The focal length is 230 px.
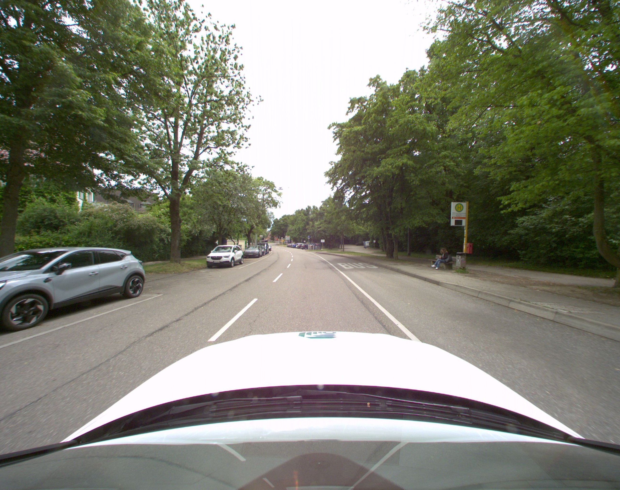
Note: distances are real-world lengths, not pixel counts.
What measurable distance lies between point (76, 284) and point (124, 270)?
4.60 feet

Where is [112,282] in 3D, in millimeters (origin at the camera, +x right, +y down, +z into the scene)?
(-5568, 1059, 6403)

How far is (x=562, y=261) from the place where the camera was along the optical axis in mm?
12837

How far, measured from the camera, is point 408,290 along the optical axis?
7.49m

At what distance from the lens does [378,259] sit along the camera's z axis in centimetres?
2048

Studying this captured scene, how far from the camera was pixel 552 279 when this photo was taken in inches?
374

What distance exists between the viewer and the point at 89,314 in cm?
533

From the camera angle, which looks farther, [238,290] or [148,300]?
[238,290]

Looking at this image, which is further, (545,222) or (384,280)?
(545,222)

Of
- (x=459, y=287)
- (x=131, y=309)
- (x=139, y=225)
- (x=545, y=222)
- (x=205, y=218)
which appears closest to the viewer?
(x=131, y=309)

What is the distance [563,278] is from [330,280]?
9.69m

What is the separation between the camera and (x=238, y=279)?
34.2 ft

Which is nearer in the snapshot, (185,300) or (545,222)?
(185,300)

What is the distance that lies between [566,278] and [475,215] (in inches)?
414

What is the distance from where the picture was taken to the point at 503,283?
8254mm

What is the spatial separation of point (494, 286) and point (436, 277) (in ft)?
7.17

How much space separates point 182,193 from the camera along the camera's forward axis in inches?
528

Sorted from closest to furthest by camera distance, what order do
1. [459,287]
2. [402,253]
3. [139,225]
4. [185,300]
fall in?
1. [185,300]
2. [459,287]
3. [139,225]
4. [402,253]

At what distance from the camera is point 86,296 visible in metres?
5.61

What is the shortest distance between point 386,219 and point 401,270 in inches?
429

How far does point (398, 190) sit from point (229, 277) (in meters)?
15.2

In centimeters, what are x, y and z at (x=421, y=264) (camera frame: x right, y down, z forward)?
(715, 141, 1545)

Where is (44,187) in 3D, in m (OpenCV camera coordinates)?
(-21.59, -4.44, 18.59)
